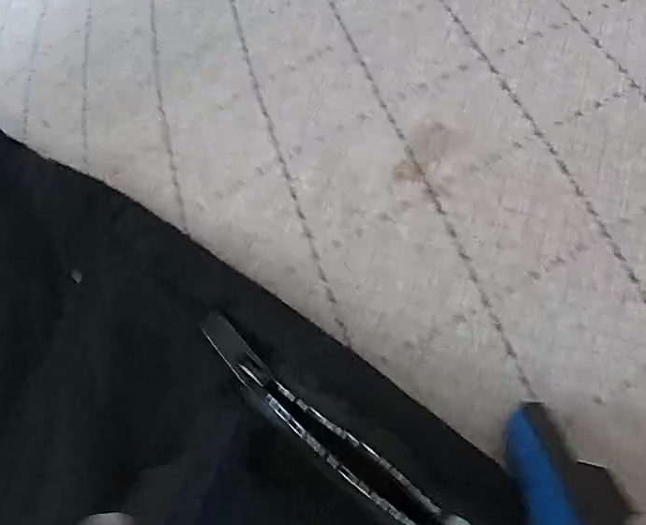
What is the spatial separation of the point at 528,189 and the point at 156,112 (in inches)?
5.53

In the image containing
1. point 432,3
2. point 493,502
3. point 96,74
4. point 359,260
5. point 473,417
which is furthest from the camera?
point 96,74

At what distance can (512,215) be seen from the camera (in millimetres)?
150

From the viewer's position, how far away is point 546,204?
0.15 metres

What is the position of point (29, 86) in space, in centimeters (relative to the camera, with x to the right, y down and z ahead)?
(-14.8, -8.7, 25.3)

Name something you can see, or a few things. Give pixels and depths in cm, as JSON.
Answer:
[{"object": "pants", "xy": [24, 292], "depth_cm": 17.5}]

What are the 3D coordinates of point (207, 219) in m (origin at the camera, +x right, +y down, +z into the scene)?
(-0.037, -0.014, 0.182)

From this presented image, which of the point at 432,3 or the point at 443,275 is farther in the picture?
the point at 432,3

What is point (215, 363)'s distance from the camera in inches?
5.66

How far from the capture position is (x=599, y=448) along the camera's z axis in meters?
0.12

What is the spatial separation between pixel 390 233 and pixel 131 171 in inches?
4.04

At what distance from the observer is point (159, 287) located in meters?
0.16

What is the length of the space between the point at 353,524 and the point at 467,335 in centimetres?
5.5

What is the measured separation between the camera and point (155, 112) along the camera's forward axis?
0.21 m

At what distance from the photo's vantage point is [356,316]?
0.15m

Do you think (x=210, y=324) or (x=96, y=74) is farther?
(x=96, y=74)

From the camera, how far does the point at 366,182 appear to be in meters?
0.17

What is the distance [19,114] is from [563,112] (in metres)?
0.24
